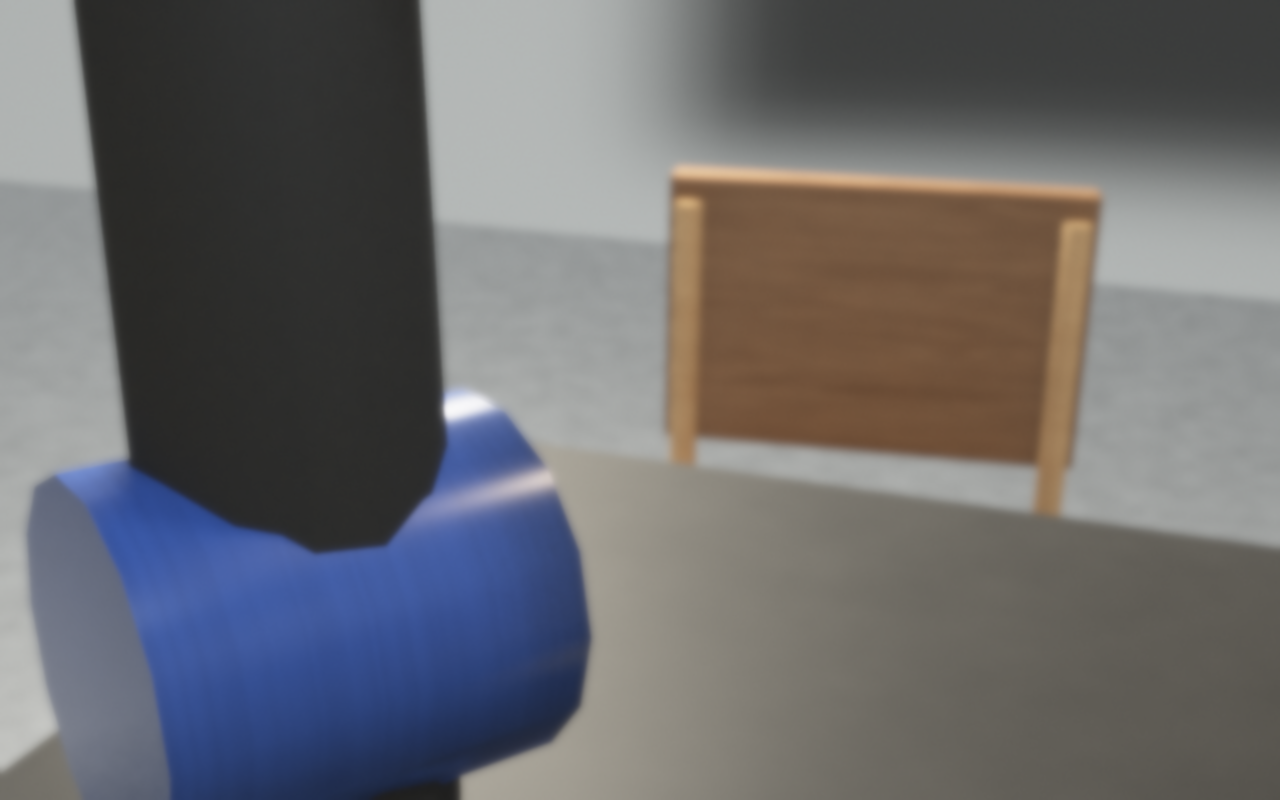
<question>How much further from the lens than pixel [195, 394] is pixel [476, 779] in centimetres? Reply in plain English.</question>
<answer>Around 28.0 cm, I think.</answer>
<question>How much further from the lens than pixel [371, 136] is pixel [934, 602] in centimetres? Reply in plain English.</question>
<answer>Around 44.5 cm, I think.</answer>
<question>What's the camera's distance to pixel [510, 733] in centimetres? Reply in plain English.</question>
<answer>Roughly 40.8 cm from the viewpoint.</answer>
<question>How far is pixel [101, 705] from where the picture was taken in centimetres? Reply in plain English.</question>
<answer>Roughly 38.0 cm from the viewpoint.</answer>
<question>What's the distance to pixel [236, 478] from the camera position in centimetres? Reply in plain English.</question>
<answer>I'd estimate 36.2 cm.</answer>
